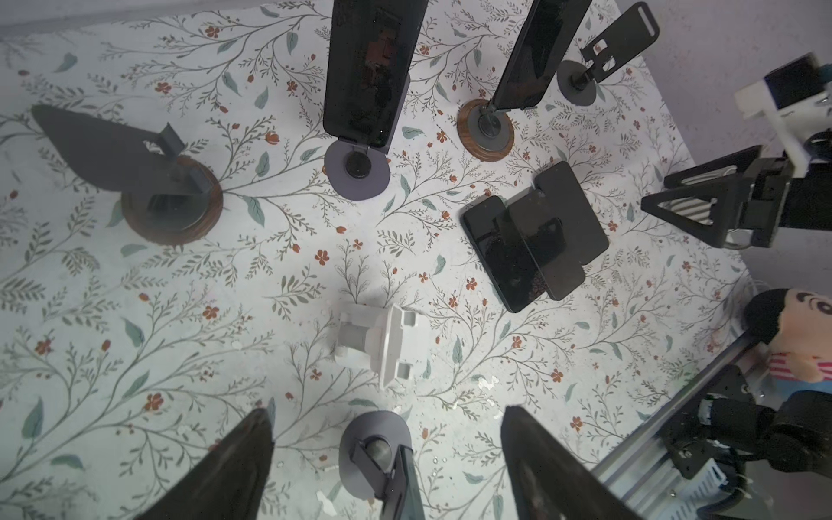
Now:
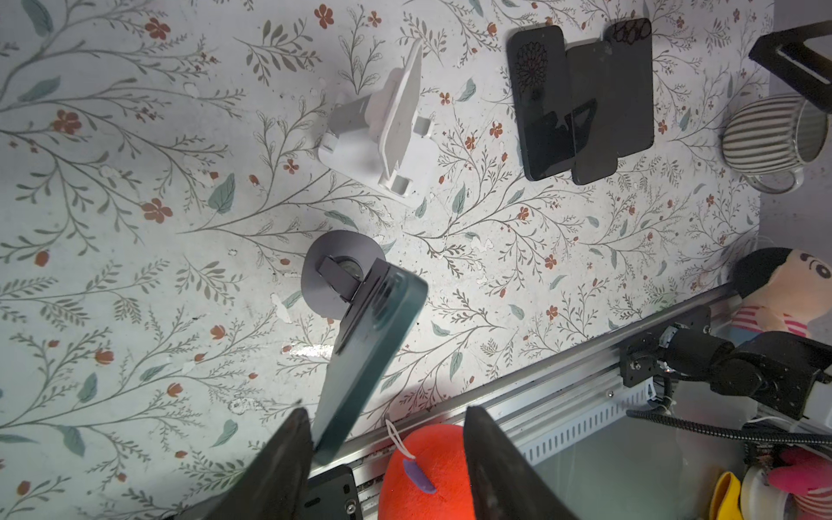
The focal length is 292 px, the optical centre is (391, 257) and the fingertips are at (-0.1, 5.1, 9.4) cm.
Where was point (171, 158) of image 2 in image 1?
[226, 402]
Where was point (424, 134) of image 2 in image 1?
[413, 322]
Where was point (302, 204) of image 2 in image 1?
[329, 403]
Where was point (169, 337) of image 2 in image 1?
out of view
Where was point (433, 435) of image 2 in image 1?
out of view
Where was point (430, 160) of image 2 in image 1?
[424, 331]
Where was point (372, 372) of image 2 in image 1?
out of view
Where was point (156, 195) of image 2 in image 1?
[217, 436]
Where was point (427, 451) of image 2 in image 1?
out of view
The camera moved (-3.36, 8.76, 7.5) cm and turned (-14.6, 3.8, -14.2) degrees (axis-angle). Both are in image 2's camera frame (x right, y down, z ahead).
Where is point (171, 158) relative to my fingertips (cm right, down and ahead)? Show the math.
Match in image 1: (226, 402)
Lens distortion: small, but non-square pixels can throw off triangulation
Estimated depth: about 23.1 cm
Right of the camera: about -17.4 cm
Down from the camera: about -7.3 cm
From the fingertips = (right, down, depth) - fingertips = (-17.4, -7.3, 23.1) - (-0.1, 5.1, 9.4) = (-17.3, -12.4, 13.7) cm
Between the fingers? no
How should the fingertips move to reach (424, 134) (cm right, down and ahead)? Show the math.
Match in image 1: (413, 322)
Lens distortion: small, but non-square pixels can throw off triangulation
Estimated depth: about 24.8 cm
Right of the camera: about 2.8 cm
Down from the camera: about -9.8 cm
From the fingertips = (right, down, depth) - fingertips = (2.8, -9.8, 24.8) - (-0.1, 5.1, 9.4) = (2.9, -14.9, 15.4) cm
Between the fingers? no
